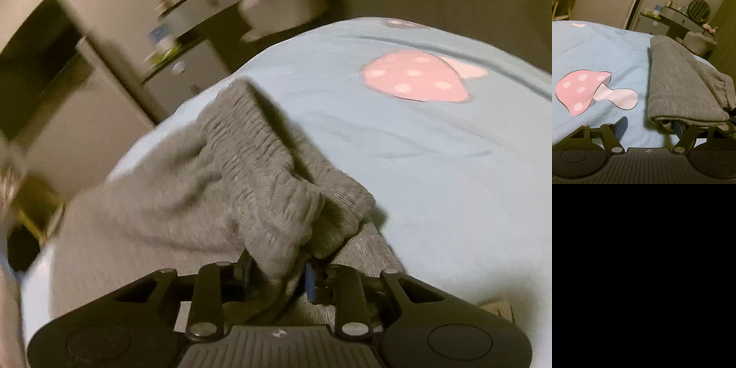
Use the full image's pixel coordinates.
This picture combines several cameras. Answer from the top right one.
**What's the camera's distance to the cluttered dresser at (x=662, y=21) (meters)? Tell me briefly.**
I'd estimate 1.190 m.

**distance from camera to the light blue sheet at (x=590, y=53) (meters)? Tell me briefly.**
About 0.228 m.

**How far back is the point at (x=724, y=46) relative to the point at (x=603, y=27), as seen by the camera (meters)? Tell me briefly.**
The point at (x=724, y=46) sits 0.748 m further back.

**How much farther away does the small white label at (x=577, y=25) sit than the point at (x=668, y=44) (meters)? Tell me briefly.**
0.057 m farther.

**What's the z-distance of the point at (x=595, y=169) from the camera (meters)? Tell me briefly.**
It's roughly 0.041 m from the lens.

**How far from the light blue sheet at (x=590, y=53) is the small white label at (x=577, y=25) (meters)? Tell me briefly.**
Somewhere around 0.256 m.

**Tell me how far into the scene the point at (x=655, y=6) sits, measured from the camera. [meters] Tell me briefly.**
That's 1.240 m.

